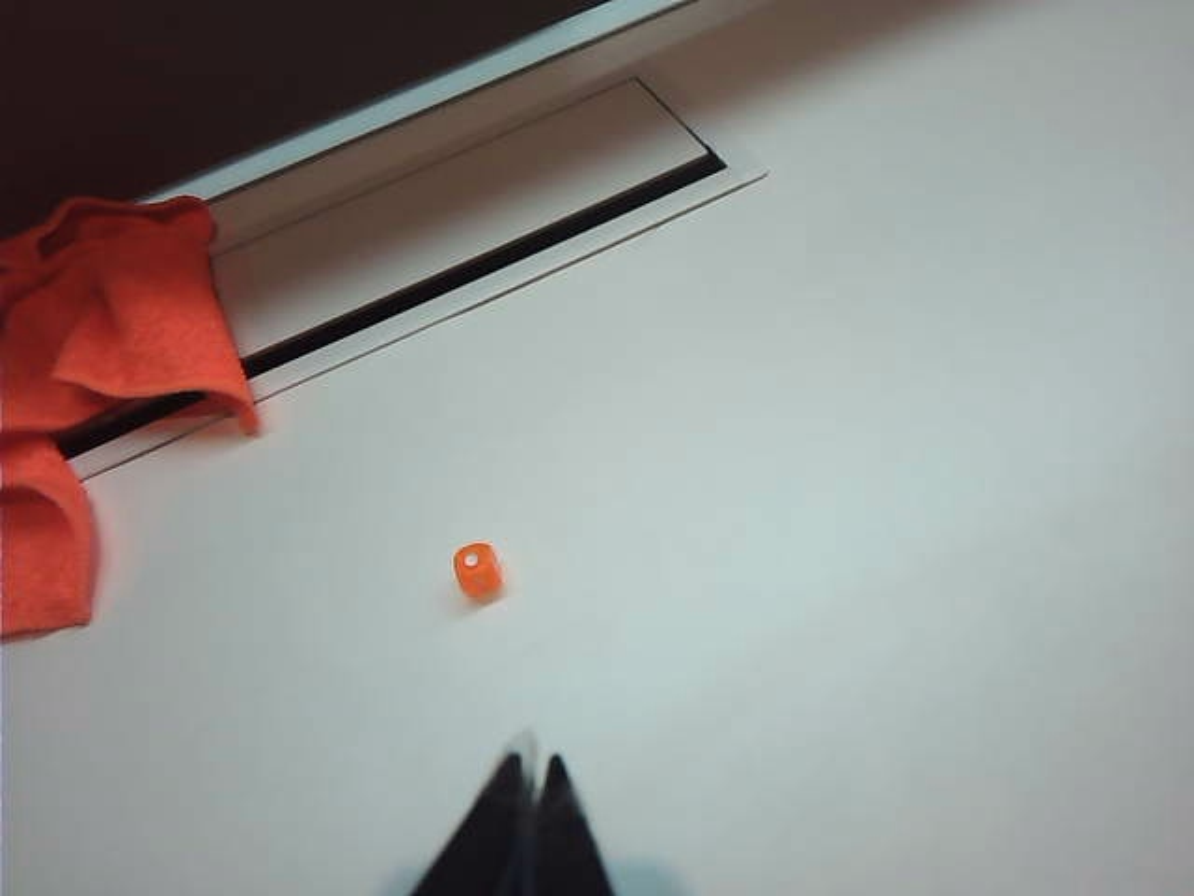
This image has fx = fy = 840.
What's the depth of the tiny orange dice in this frame? Roughly is fine.
=> 25 cm
How far from the tiny orange dice near (478, 570) is the orange cloth near (109, 308)? Roughly is fine.
=> 20 cm
How far away from the viewer does the orange cloth sit? Roughly is fine.
=> 34 cm
